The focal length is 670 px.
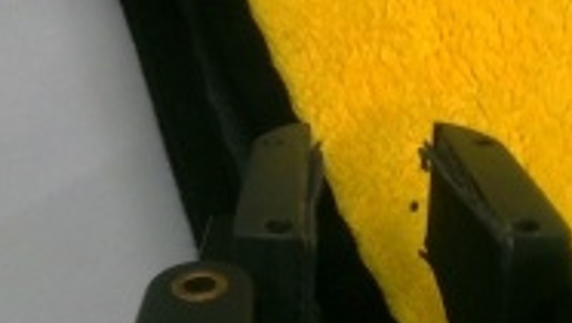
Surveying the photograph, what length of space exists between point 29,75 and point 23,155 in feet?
0.059

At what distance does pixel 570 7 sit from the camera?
0.483 ft

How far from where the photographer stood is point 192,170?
0.386 feet

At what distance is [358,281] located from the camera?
0.104 m

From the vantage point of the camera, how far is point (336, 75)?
0.132 meters

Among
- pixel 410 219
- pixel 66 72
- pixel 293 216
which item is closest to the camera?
pixel 293 216

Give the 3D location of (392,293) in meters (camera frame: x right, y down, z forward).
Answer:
(0.017, 0.021, 0.106)

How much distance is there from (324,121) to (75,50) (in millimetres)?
56

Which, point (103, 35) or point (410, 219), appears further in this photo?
point (103, 35)

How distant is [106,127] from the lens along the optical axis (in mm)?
135

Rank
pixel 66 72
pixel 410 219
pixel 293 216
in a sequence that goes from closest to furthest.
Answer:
pixel 293 216, pixel 410 219, pixel 66 72

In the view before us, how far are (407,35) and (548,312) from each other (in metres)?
0.076

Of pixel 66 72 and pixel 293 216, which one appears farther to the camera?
pixel 66 72

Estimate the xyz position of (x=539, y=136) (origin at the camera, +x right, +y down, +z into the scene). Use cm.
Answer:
(5.0, -0.5, 12.9)

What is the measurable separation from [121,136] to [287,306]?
0.070m

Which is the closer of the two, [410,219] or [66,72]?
[410,219]

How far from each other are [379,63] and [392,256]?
0.042 m

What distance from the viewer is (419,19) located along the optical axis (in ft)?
0.453

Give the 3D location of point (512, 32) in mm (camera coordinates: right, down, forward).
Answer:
(49, -28, 143)

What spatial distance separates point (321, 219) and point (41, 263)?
0.053 meters

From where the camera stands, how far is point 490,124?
0.129 metres

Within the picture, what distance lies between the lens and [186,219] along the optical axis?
0.396ft

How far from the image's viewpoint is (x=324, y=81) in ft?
0.429
